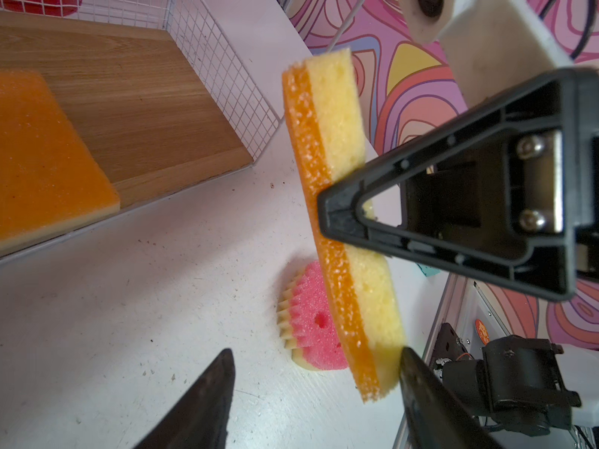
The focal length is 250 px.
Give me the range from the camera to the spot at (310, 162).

0.082 m

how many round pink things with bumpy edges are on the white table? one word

one

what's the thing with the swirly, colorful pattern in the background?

it looks like a sheet or backdrop with a pink, orange and purple swirl pattern.

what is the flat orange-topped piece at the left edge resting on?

a wooden surface

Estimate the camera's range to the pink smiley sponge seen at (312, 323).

0.248 m

